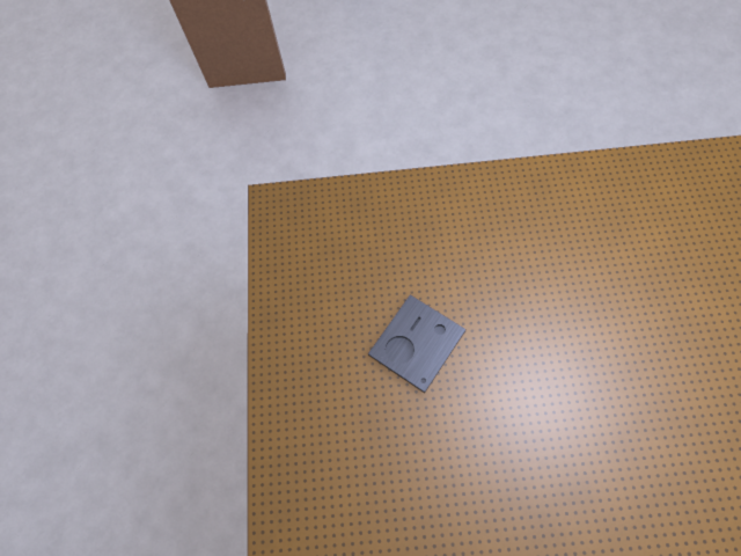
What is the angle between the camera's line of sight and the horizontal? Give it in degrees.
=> approximately 67°
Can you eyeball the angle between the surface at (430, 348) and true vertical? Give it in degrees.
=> approximately 90°
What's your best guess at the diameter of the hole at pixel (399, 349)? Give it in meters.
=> approximately 0.04 metres
